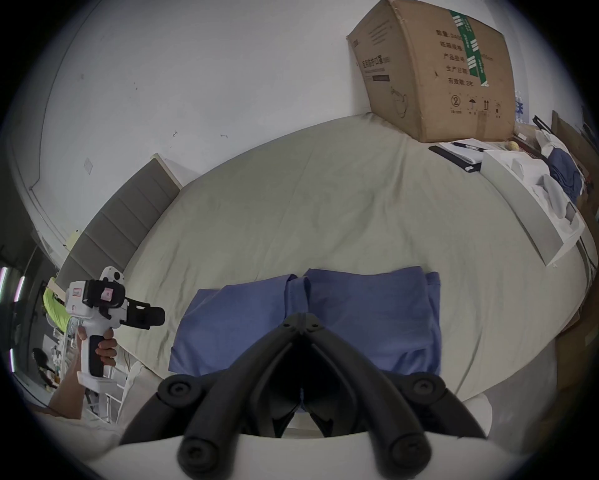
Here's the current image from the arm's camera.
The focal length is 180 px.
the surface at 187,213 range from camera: 67.9 cm
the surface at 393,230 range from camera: 26.5 cm
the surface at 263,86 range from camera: 75.1 cm
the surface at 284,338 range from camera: 7.5 cm
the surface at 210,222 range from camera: 51.9 cm
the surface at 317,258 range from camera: 28.6 cm
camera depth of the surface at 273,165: 63.7 cm
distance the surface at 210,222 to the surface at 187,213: 26.8 cm
